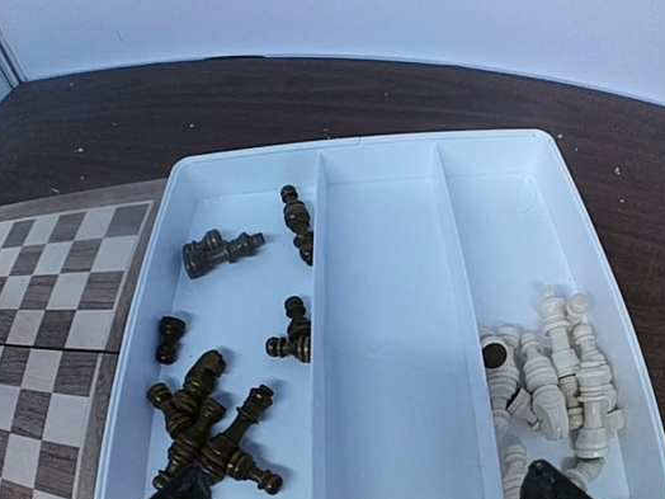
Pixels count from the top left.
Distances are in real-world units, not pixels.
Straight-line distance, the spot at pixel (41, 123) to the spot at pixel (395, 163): 486 mm.
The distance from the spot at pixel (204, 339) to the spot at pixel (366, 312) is 98 mm.
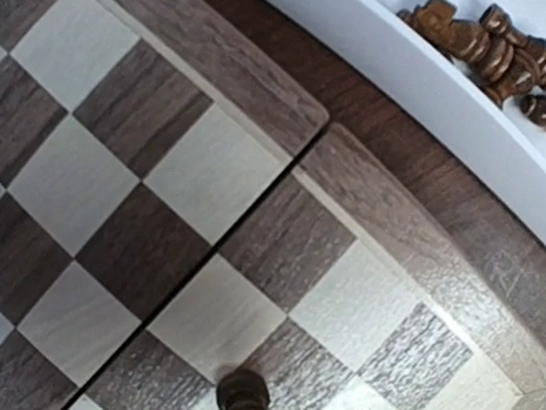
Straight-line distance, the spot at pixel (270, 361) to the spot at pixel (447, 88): 96 mm.
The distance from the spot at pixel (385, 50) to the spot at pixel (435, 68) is 18 mm.
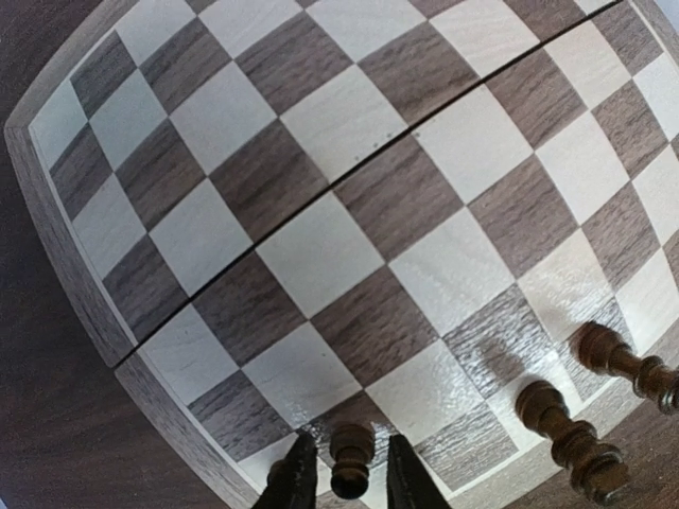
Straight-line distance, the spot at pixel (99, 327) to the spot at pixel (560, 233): 176 mm.
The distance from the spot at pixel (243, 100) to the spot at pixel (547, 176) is 104 mm.
